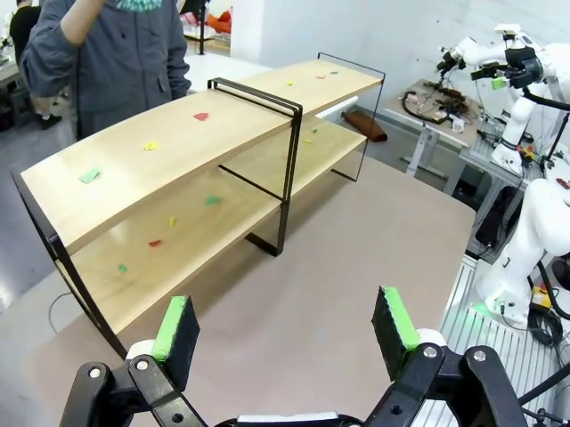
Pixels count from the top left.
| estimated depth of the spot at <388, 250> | 79.5 centimeters |
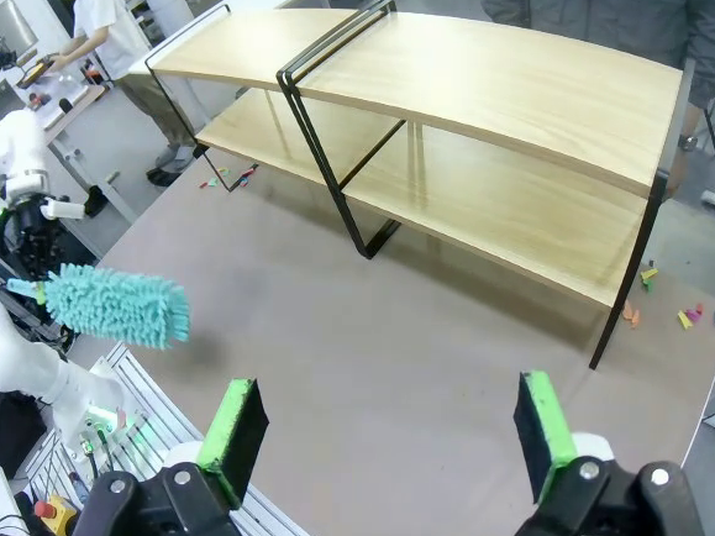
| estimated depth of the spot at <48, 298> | 62.1 centimeters |
